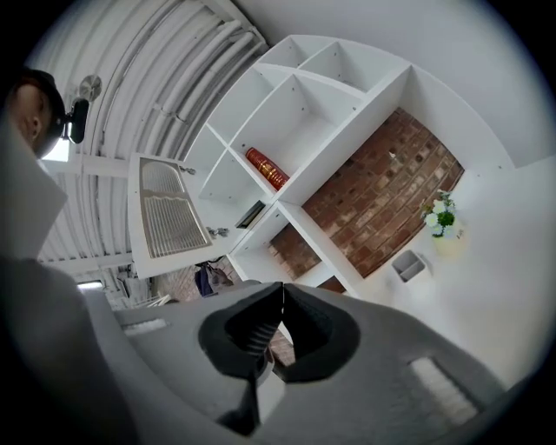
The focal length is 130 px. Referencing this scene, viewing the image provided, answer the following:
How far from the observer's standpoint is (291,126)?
599 mm

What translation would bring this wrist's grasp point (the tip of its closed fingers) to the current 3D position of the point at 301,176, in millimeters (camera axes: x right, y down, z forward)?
(71, -183, 270)

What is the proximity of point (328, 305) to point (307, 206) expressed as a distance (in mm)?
631

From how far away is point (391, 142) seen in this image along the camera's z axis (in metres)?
0.47

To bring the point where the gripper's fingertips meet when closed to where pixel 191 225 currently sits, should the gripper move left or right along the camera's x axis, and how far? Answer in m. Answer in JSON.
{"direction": "left", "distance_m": 0.339}

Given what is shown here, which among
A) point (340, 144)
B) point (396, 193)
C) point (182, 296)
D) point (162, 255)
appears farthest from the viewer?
point (182, 296)

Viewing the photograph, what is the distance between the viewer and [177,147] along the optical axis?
3.521ft

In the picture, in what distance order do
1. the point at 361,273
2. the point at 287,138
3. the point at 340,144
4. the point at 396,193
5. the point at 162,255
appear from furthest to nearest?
the point at 287,138 > the point at 361,273 > the point at 396,193 > the point at 340,144 > the point at 162,255

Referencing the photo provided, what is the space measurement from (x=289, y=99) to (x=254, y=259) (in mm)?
729

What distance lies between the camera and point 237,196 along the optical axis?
2.577 feet

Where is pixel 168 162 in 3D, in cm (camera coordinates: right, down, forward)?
(-64.1, -32.5, 58.3)

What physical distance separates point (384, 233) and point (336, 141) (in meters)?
0.47

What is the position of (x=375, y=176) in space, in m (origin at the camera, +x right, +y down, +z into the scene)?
(0.447, -0.202, 0.523)

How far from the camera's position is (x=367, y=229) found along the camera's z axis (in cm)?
55.1

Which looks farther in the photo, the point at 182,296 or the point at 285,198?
the point at 182,296

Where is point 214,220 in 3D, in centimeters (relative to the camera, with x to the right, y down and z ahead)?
(-30.3, 0.2, 56.5)

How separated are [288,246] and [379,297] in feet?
1.62

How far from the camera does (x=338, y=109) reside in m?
0.41

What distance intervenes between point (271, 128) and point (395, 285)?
0.84m

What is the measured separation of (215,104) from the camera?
1005mm

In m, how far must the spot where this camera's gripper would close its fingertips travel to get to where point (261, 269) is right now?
0.47

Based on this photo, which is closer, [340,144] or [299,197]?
[340,144]

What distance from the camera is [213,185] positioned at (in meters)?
0.60

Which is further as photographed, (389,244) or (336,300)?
(389,244)

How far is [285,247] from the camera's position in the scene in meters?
0.74

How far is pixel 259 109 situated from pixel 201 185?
1.658 feet

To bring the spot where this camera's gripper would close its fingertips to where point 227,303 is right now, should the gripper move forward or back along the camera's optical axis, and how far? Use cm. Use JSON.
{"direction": "back", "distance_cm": 4.1}
